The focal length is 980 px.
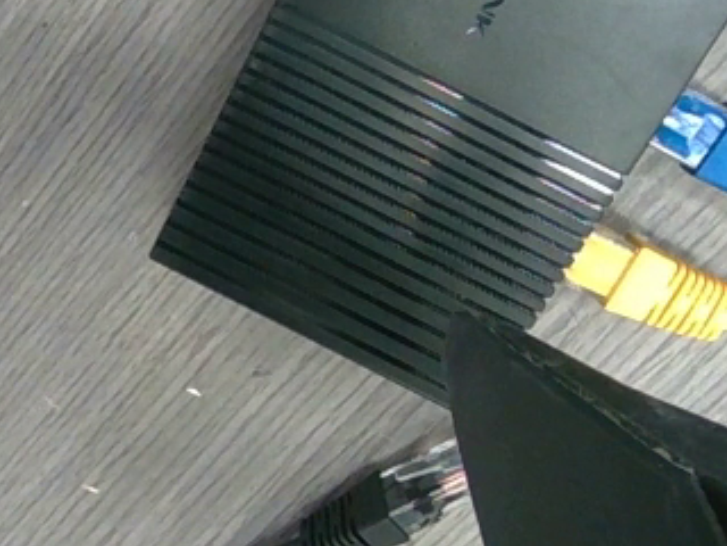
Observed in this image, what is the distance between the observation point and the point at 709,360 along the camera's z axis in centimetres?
21.1

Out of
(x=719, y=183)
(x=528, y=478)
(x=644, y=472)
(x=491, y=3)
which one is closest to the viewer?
(x=644, y=472)

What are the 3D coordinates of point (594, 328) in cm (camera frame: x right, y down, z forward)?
(4.4, 1.1, 20.8)

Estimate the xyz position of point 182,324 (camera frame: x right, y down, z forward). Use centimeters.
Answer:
(-3.8, 1.1, 20.5)

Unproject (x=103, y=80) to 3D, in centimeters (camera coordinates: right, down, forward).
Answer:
(-5.1, -3.8, 18.7)

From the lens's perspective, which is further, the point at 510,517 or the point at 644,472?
the point at 510,517

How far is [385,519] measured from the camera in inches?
8.07

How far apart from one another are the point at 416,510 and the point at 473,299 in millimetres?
53

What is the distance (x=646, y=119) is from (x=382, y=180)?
0.140 ft

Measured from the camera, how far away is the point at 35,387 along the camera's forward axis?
0.209 m

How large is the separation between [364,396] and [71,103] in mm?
86

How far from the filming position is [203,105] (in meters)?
0.190

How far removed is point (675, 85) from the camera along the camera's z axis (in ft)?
0.545

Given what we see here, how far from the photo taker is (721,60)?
0.627 feet

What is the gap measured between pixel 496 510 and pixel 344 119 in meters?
0.067

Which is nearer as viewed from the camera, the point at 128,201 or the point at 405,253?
the point at 405,253

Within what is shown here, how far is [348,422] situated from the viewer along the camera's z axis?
0.701 ft

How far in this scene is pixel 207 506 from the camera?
0.720ft

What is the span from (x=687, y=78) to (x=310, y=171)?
61 millimetres

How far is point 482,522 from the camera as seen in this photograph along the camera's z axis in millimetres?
142

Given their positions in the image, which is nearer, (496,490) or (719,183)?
(496,490)

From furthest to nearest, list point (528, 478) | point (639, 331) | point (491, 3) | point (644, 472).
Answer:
point (639, 331) > point (491, 3) > point (528, 478) > point (644, 472)

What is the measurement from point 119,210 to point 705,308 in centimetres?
11.2
